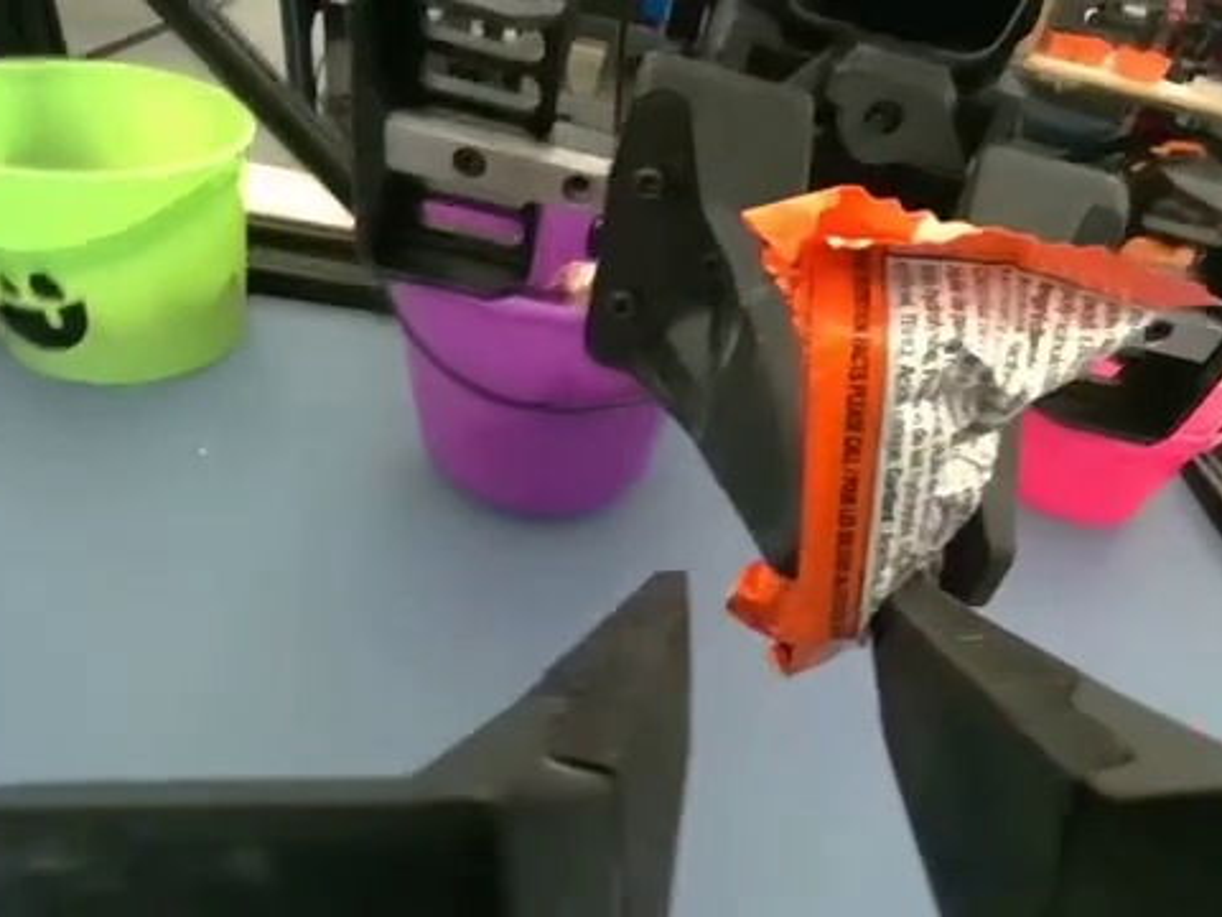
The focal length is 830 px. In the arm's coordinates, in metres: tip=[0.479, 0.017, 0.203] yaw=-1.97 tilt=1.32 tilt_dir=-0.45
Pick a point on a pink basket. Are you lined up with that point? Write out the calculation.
Pink basket: at (1090, 475)
Where the gripper would land, going straight down: (781, 602)
Gap right in the image ≈ 0.244 m
Gap up in the image ≈ 0.302 m
Image right, in the arm's axes = (cos(yaw), sin(yaw)) = (cos(-1.97), sin(-1.97)) = (-0.389, -0.921)
Image up, in the arm's axes = (-sin(yaw), cos(yaw)) = (0.921, -0.389)
Move = gap right · image right + gap up · image up = 0.244 · (-0.389, -0.921) + 0.302 · (0.921, -0.389) = (0.183, -0.342) m
Goal = tip + move = (0.479, 0.017) + (0.183, -0.342) = (0.662, -0.325) m
Length of the move = √(0.183² + (-0.342)²) = 0.388 m
Lined up (within 0.02 m)? 0.388 ≥ 0.02, so no
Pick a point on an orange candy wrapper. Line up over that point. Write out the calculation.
Orange candy wrapper: at (955, 314)
Where the gripper would land, going straight down: (781, 602)
Gap right in the image ≈ 0.012 m
Gap up in the image ≈ 0.008 m
Image right, in the arm's axes = (cos(yaw), sin(yaw)) = (cos(-1.97), sin(-1.97)) = (-0.389, -0.921)
Image up, in the arm's axes = (-sin(yaw), cos(yaw)) = (0.921, -0.389)
Move = gap right · image right + gap up · image up = 0.012 · (-0.389, -0.921) + 0.008 · (0.921, -0.389) = (0.003, -0.014) m
Goal = tip + move = (0.479, 0.017) + (0.003, -0.014) = (0.482, 0.003) m
Length of the move = √(0.003² + (-0.014)²) = 0.014 m
Lined up before moving (within 0.02 m)? 0.014 < 0.02, so yes
